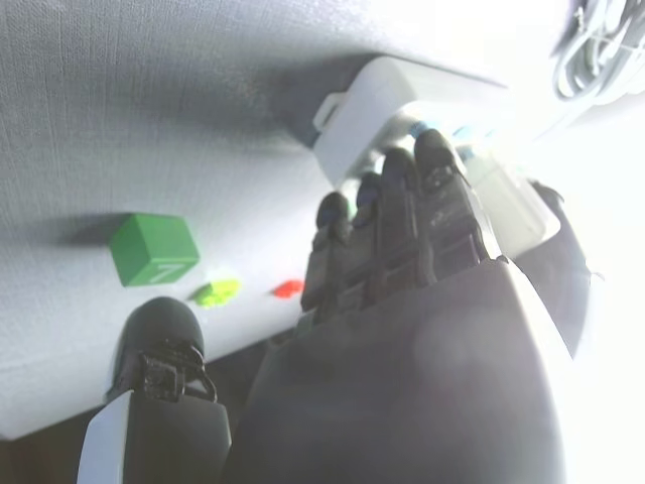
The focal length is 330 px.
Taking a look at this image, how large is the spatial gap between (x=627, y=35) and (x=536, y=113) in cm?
13.0

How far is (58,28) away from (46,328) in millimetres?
231

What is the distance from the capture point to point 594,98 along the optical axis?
23.3 centimetres

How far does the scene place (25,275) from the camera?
6.73 inches

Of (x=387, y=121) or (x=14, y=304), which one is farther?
(x=14, y=304)

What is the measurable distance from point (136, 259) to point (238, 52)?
0.368ft

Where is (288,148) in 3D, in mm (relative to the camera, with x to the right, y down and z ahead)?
(-29, -57, 184)

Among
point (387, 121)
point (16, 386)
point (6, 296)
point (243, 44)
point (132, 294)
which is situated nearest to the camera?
point (243, 44)

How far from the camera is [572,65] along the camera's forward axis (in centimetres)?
23.4

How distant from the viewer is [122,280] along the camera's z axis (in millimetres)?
171

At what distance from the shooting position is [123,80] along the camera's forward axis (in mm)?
107

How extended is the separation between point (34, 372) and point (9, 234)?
0.778 feet

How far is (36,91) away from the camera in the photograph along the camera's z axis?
0.10 m

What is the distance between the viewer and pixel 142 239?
16.5 centimetres

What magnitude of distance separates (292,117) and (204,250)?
12.9 centimetres

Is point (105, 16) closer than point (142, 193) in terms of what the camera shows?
Yes

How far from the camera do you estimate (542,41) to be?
0.21 meters

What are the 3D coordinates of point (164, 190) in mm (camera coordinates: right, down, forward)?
(-89, -31, 165)

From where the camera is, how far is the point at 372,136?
0.507 feet

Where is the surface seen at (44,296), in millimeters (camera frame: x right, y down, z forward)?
(-182, 28, 197)

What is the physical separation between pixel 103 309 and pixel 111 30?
0.22 metres

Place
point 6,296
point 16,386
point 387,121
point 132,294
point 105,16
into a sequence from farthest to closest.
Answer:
point 16,386, point 132,294, point 6,296, point 387,121, point 105,16

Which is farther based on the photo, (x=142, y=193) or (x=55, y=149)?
(x=142, y=193)
